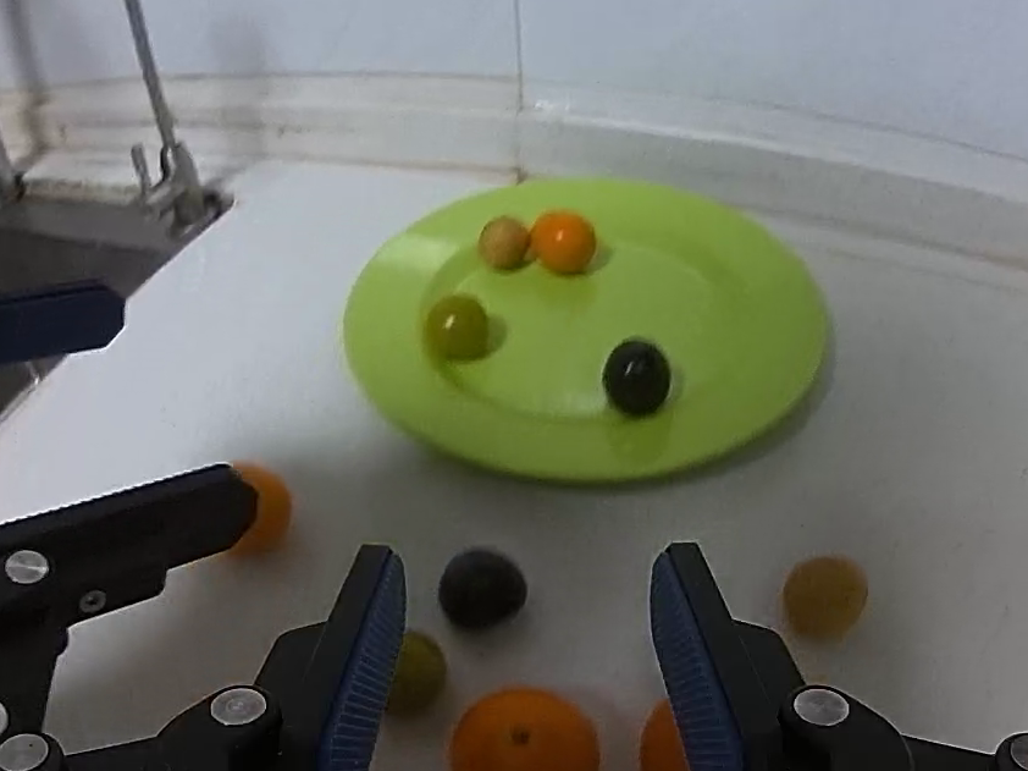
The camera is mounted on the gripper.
is the dark round fruit at pixel (479, 593) over 45 mm wide
A. No
B. Yes
A. No
Say how far the dark round fruit at pixel (479, 593) is from the plate at pixel (689, 274).
A. 147 mm
B. 211 mm
C. 302 mm
B. 211 mm
